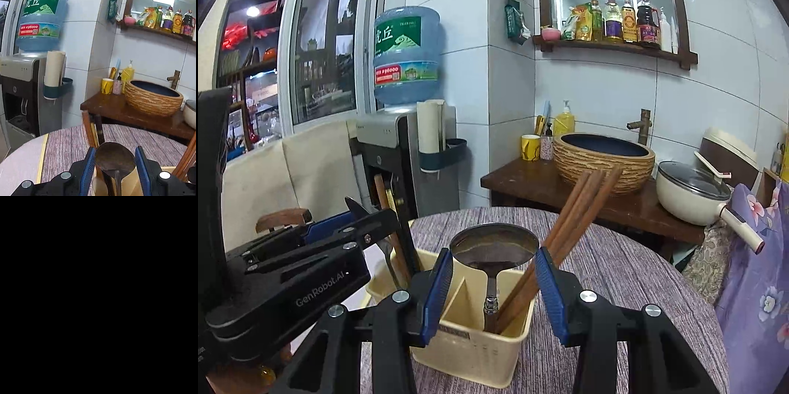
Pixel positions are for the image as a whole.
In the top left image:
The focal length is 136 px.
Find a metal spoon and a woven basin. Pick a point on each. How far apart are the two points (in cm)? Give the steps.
Metal spoon: pixel (115, 161), depth ≈ 11.8 cm
Woven basin: pixel (153, 97), depth ≈ 67.5 cm
Offset across the image ≈ 23.4 cm
Depth offset = 67.5 - 11.8 = 55.7 cm
Distance = sqrt(offset across the image^2 + depth offset^2) = sqrt(23.4^2 + 55.7^2) = 60.4 cm
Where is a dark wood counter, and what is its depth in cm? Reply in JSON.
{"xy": [120, 108], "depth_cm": 78.8}
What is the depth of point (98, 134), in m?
0.168
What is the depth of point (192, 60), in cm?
90.3
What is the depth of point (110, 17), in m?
0.682
